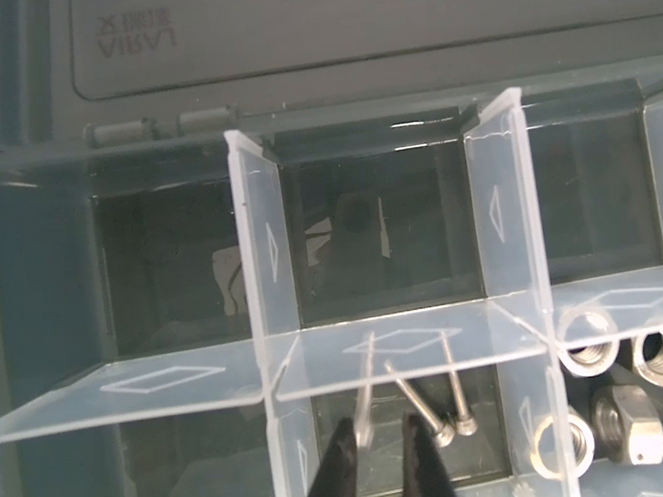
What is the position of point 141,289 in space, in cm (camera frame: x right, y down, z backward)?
(-7.0, 1.3, -16.9)

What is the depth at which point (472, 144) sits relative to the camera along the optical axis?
14.4 cm

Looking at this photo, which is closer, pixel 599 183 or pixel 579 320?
pixel 579 320

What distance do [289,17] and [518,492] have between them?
0.184 meters

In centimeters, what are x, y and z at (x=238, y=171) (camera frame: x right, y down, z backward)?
(-2.3, -1.8, -10.8)

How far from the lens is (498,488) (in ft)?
0.519

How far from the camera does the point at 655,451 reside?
0.447 feet

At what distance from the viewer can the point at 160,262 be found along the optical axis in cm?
16.8

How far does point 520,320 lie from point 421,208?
0.054 m

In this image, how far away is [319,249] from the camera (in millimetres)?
162

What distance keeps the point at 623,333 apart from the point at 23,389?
16.4 centimetres

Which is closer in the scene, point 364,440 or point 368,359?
point 368,359

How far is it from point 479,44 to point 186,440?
17.9 cm

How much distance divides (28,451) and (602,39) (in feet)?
0.747

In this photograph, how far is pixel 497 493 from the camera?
6.13 inches

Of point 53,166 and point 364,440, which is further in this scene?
point 364,440

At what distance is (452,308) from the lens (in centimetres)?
15.6

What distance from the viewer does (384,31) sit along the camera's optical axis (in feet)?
0.508

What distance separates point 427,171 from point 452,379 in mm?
74

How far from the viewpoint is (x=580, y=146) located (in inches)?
5.95

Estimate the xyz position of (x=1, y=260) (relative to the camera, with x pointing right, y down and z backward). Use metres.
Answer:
(-0.091, 0.002, -0.131)
